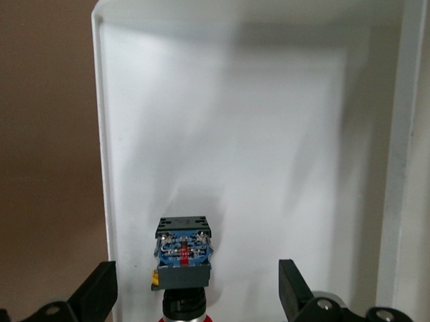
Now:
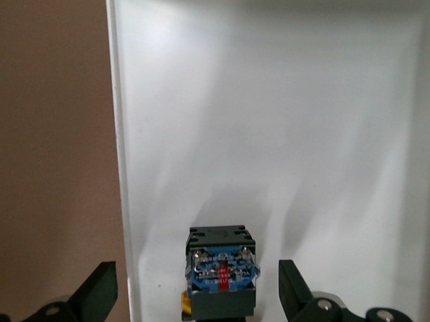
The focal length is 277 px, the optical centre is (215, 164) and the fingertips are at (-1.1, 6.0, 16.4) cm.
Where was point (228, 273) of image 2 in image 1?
[188, 252]
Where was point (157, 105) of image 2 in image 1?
[134, 119]
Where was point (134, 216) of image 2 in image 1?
[115, 208]
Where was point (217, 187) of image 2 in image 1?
[183, 185]
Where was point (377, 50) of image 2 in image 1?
[312, 76]
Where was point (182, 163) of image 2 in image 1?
[154, 165]
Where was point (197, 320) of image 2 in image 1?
[164, 289]
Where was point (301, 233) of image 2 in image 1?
[251, 221]
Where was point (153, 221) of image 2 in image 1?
[131, 212]
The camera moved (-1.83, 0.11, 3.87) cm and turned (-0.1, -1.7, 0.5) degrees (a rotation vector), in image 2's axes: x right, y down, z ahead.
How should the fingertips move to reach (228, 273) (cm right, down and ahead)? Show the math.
In image 1: (188, 252)
Lens distortion: small
Without the rotation = (188, 252) rotated by (0.1, 1.7, -0.5) degrees = (197, 251)
Parallax in x = 197 - 228 = -31 px
Pixels from centre = 197 - 215 = -18 px
Depth = (focal length * move right - pixels from centre * move ahead) / parallax = (277 * (-1.83) - (-18) * 3.87) / (-31) = (-506.91 - (-69.66)) / (-31) = -437.25 / (-31) = 14.1 cm
Right of the camera = (x - centre x) * depth / focal length = (228 - 215) * 14.1 / 277 = 0.7 cm
Down from the camera = (y - centre y) * depth / focal length = (273 - 164) * 14.1 / 277 = 5.5 cm
From the fingertips = (right, down, depth) - fingertips = (0.7, 5.5, 14.1) - (-1.1, 6.0, 16.4) = (1.8, -0.5, -2.3) cm
Would closing now pinch that exact spot? yes
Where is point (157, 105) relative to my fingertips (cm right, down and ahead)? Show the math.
In image 1: (134, 119)
Lens distortion: small
Without the rotation = (134, 119) rotated by (0.1, 1.7, -0.5) degrees = (142, 120)
Parallax in x = 142 - 157 = -15 px
Pixels from centre = 142 - 215 = -73 px
Depth = (focal length * move right - pixels from centre * move ahead) / parallax = (277 * (-1.83) - (-73) * 3.87) / (-15) = (-506.91 - (-282.51)) / (-15) = -224.4 / (-15) = 15.0 cm
Right of the camera = (x - centre x) * depth / focal length = (157 - 215) * 15.0 / 277 = -3.1 cm
Down from the camera = (y - centre y) * depth / focal length = (105 - 164) * 15.0 / 277 = -3.2 cm
From the fingertips = (right, down, depth) - fingertips = (-3.1, -3.2, 15.0) - (-1.1, 6.0, 16.4) = (-2.0, -9.2, -1.4) cm
Would closing now pinch that exact spot? no
